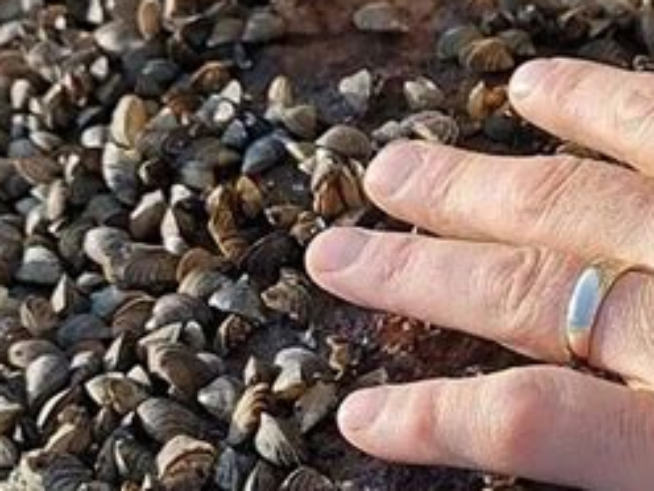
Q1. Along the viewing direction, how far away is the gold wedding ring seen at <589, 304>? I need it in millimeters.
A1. 655 millimeters or so.

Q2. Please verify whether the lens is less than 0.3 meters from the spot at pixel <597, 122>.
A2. Nope.

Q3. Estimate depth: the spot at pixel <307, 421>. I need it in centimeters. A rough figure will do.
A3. It's 68 centimeters away.

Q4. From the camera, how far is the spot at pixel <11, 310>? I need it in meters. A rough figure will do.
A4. Estimated at 0.74 meters.

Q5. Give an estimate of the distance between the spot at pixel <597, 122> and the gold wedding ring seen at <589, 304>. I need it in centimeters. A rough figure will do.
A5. The distance is about 6 centimeters.

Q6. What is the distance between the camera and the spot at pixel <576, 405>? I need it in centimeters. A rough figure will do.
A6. Around 64 centimeters.

